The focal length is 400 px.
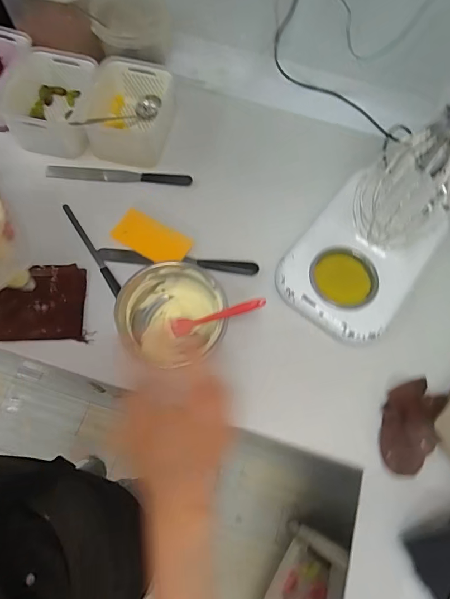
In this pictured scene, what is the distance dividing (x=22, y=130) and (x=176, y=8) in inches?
16.73

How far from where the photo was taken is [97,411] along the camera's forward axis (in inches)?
54.03

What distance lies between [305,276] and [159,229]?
308 millimetres

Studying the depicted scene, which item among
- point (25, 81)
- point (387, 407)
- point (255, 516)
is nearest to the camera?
point (387, 407)

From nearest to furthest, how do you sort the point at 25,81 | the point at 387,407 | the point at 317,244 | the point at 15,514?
the point at 15,514, the point at 387,407, the point at 317,244, the point at 25,81

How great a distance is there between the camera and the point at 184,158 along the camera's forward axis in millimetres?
836

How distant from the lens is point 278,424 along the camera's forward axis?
2.305 feet

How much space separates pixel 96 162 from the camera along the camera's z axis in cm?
84.6

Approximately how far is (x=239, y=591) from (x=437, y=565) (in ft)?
2.661

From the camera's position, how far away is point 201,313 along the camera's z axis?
0.709m

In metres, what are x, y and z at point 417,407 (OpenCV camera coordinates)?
(0.321, 0.180, 0.657)

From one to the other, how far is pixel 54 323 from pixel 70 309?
36mm

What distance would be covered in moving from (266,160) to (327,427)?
52.9cm

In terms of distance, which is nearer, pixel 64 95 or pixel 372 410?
pixel 372 410

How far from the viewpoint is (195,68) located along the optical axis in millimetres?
996

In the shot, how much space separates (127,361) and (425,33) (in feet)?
2.711

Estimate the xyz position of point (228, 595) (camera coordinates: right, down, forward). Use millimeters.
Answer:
(9, 873, 1162)

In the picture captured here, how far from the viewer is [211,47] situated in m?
0.942

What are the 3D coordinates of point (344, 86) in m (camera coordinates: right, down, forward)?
(0.277, -0.495, 0.919)

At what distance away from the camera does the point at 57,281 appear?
0.734 meters

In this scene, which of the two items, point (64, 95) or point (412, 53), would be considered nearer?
point (412, 53)

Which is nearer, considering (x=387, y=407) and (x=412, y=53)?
(x=387, y=407)

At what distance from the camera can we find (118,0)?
0.875 metres
